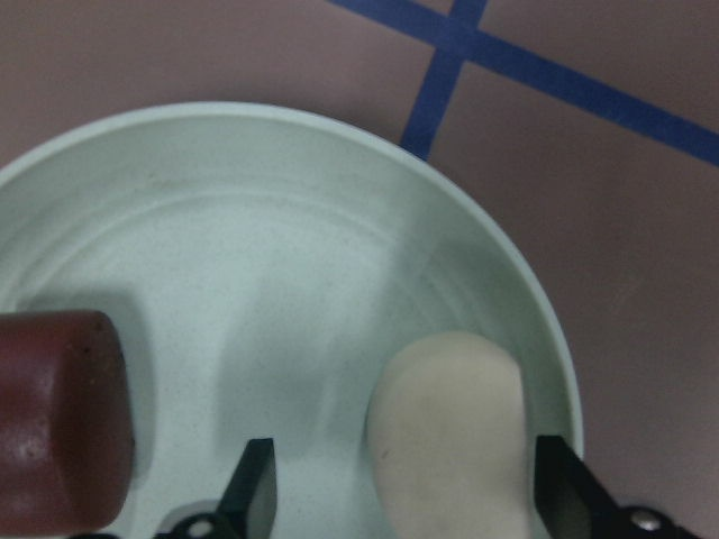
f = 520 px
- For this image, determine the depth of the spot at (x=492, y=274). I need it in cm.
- about 14.8 cm
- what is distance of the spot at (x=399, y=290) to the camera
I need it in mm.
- about 162 mm
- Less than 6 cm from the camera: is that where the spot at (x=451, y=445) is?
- no
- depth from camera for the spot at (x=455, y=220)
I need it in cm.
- about 14.4 cm
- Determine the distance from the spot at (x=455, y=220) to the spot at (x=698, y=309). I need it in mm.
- about 96 mm
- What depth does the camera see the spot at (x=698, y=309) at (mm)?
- about 174 mm
